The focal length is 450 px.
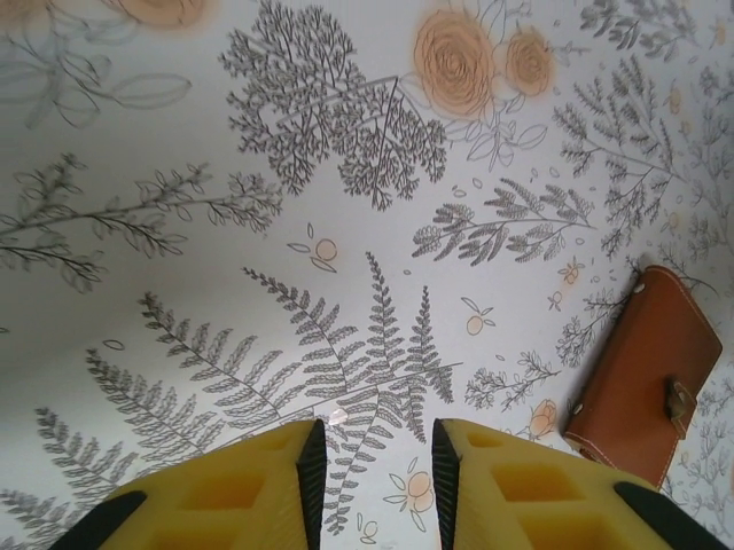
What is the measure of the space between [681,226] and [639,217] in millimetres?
45

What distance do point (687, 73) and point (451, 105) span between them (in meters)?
0.182

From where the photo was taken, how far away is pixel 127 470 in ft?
0.406

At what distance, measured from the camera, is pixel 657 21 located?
0.785 ft

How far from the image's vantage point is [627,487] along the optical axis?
62 millimetres

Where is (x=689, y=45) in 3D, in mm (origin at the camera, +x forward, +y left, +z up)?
(256, -185, 134)

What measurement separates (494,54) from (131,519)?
7.64 inches

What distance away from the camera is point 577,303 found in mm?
218

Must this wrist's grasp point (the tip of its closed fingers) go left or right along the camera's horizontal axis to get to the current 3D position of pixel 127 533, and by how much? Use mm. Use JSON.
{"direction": "left", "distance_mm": 31}

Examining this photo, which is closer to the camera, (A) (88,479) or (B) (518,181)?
(A) (88,479)

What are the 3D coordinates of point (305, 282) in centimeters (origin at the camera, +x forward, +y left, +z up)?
(14.7, 2.1, -0.2)

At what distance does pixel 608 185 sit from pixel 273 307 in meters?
0.181

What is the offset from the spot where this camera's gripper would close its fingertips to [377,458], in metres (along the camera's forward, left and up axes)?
(0.071, -0.001, -0.033)

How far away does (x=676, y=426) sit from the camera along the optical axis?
23.8cm

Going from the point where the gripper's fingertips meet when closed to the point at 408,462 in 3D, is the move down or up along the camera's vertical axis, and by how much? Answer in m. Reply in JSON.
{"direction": "down", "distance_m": 0.038}

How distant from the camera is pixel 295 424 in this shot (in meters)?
0.086

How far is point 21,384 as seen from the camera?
4.36 inches

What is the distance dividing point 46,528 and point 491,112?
0.201m

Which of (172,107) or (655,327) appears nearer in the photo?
(172,107)

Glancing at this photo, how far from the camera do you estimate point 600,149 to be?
22.0cm

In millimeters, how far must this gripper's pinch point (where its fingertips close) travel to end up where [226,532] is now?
42

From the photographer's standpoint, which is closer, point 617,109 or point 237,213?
point 237,213

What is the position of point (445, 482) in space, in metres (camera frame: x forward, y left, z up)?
(0.080, -0.013, -0.037)

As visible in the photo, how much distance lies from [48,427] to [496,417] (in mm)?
161

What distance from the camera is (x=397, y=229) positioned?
16.4 centimetres

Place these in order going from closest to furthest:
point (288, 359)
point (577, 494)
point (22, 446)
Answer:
point (577, 494), point (22, 446), point (288, 359)

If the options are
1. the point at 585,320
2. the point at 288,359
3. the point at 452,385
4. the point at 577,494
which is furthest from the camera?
the point at 585,320
